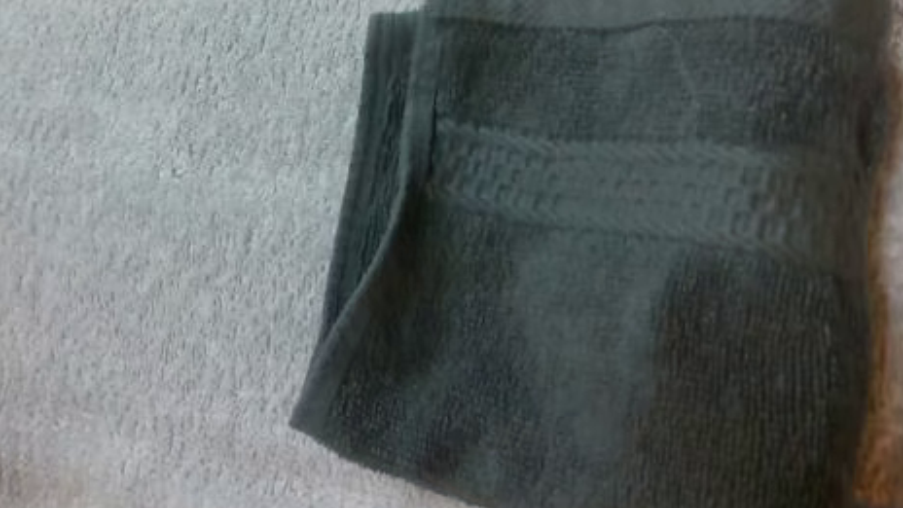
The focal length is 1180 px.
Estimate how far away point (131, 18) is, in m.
0.44
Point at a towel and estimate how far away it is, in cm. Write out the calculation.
Pixel: (596, 324)
Edge pixels: (348, 174), (866, 276)
Span in pixels = √((866 − 348)² + (276 − 174)²) = 528 px
True span ≈ 14.9 cm
Distance from the camera = focal length × true span / span in pixels = 1180 × 14.9 / 528 = 33.3 cm
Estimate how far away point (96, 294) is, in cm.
42.2
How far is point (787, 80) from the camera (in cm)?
31.2
